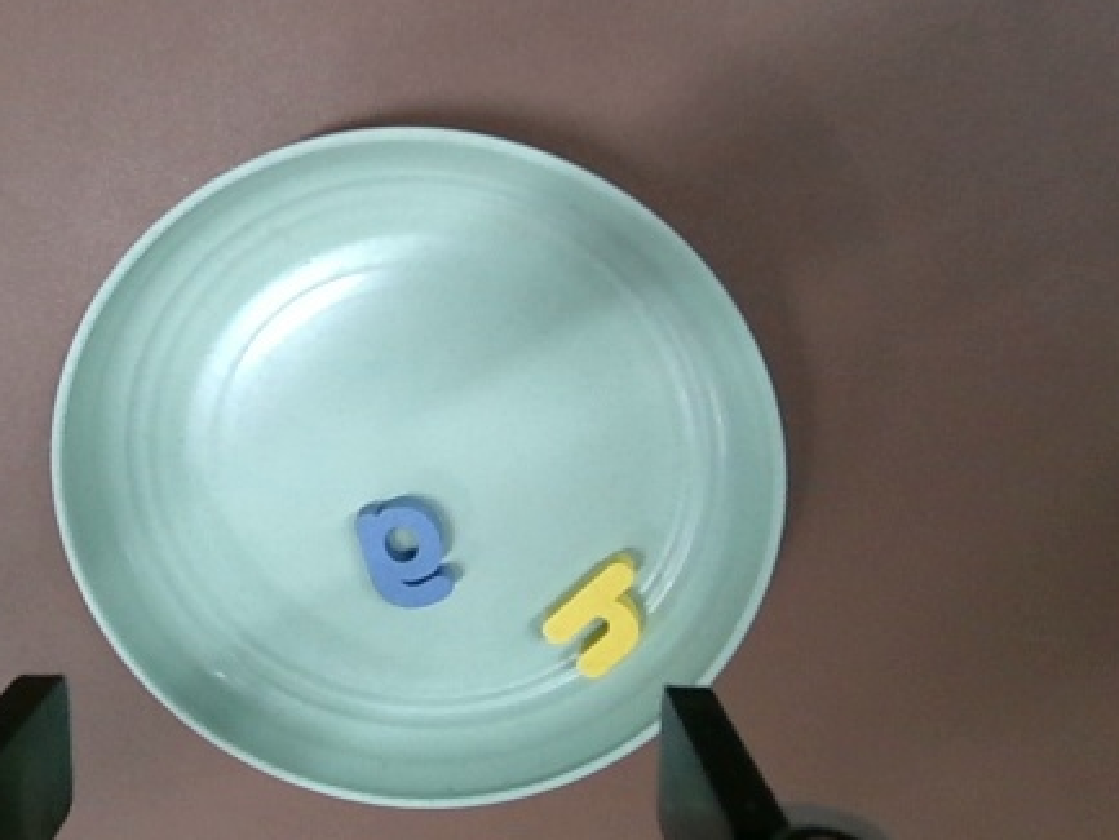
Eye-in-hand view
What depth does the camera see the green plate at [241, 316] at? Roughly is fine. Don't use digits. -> Twenty-eight centimetres
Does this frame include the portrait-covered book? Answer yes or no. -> No
